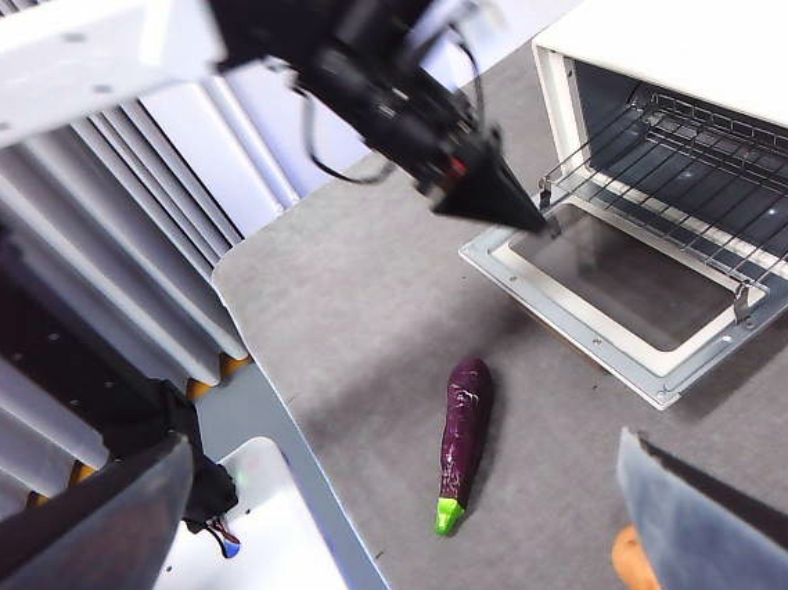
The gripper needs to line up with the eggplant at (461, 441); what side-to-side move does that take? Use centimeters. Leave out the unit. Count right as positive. 4.2
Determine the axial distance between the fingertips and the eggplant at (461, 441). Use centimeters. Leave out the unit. 37.9
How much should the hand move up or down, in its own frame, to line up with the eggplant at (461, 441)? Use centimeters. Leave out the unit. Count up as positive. -22.2
